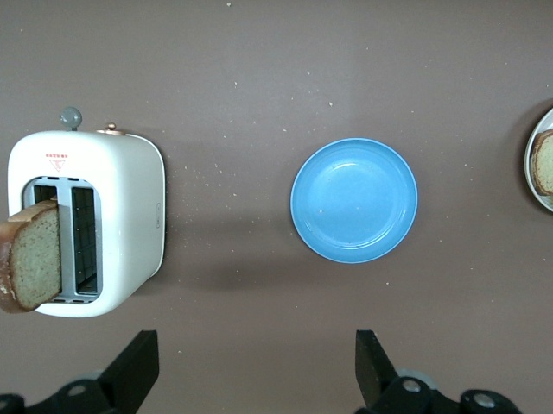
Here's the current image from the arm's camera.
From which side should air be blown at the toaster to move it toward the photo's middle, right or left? Left
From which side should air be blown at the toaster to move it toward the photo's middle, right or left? Left
